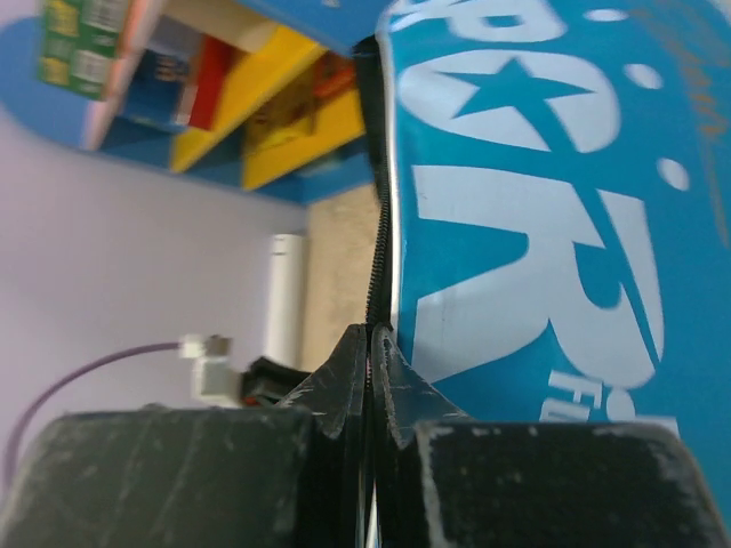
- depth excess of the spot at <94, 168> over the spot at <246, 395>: 11.5 in
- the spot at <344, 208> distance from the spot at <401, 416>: 31.0 in
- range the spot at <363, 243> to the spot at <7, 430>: 23.7 in
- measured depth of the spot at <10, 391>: 25.6 in
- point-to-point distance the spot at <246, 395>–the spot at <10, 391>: 18.1 in
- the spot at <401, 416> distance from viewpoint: 3.0 in
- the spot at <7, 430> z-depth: 25.4 in
